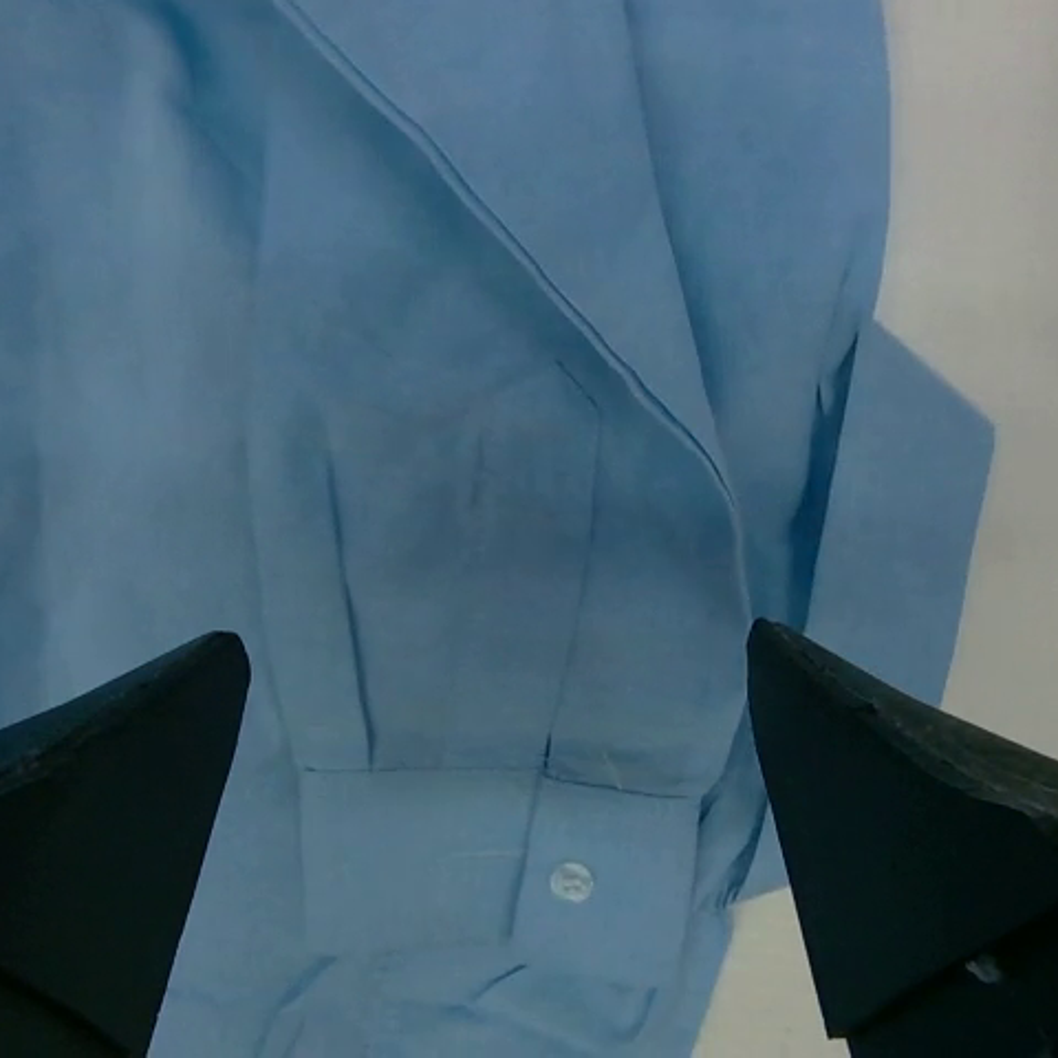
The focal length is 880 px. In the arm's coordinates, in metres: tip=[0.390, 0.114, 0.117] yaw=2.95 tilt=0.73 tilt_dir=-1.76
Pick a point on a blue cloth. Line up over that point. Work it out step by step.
Blue cloth: at (428, 347)
Where the gripper would land: (506, 568)
Error right in the image: about -0.018 m
Error up in the image: about 0.056 m
Image right, in the arm's axes = (cos(yaw), sin(yaw)) = (cos(2.95), sin(2.95)) = (-0.982, 0.190)
Image up, in the arm's axes = (-sin(yaw), cos(yaw)) = (-0.190, -0.982)
Move = error right * image right + error up * image up = -0.018 * (-0.982, 0.190) + 0.056 * (-0.190, -0.982) = (0.007, -0.058) m
Goal = tip + move = (0.390, 0.114) + (0.007, -0.058) = (0.397, 0.056) m
Length of the move = sqrt(0.007^2 + (-0.058)^2) = 0.058 m
Lined up already (within 0.02 m)? 0.058 >= 0.02, so no
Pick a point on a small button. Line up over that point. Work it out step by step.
Small button: at (571, 882)
Where the gripper would land: (506, 568)
Error right in the image: about 0.016 m
Error up in the image: about -0.090 m
Image right, in the arm's axes = (cos(yaw), sin(yaw)) = (cos(2.95), sin(2.95)) = (-0.982, 0.190)
Image up, in the arm's axes = (-sin(yaw), cos(yaw)) = (-0.190, -0.982)
Move = error right * image right + error up * image up = 0.016 * (-0.982, 0.190) + (-0.090) * (-0.190, -0.982) = (0.001, 0.091) m
Goal = tip + move = (0.390, 0.114) + (0.001, 0.091) = (0.391, 0.205) m
Length of the move = sqrt(0.001^2 + 0.091^2) = 0.091 m
Lined up already (within 0.02 m)? 0.091 >= 0.02, so no
